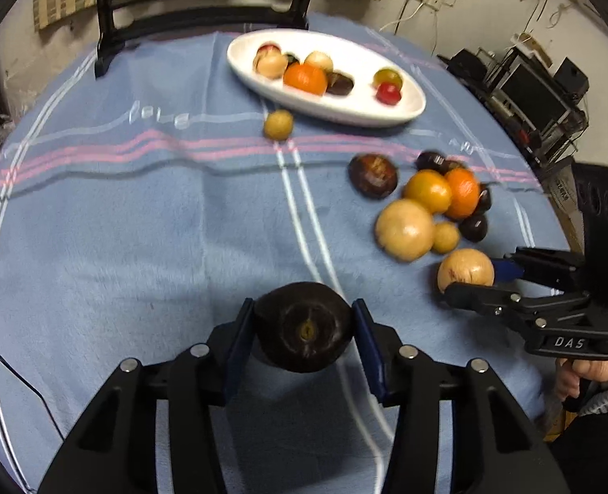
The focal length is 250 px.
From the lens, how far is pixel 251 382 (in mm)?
118

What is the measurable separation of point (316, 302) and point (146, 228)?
0.12 metres

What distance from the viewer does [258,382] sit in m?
0.12

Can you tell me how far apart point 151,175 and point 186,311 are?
10.3 centimetres

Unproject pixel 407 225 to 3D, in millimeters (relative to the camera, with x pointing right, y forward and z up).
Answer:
(71, 161, 15)

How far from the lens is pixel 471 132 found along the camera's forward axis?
30.7 cm

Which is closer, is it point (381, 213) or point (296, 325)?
point (296, 325)

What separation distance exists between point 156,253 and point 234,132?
12.5 cm

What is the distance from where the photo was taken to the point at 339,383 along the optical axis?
12.6 cm

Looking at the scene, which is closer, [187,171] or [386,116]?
[187,171]

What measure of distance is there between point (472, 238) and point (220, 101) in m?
0.28

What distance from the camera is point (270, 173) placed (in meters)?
0.18

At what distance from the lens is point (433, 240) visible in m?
0.17

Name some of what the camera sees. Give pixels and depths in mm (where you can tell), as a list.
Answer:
- counter (101, 234): 126 mm
- small tan fruit (278, 124): 188 mm
- dark round fruit (304, 331): 106 mm
- white oval dish (401, 109)

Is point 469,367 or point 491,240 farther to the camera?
point 491,240

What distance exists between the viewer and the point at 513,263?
0.458 feet

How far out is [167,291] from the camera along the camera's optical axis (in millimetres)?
127

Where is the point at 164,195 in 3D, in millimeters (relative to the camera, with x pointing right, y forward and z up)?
(-96, 149, 35)
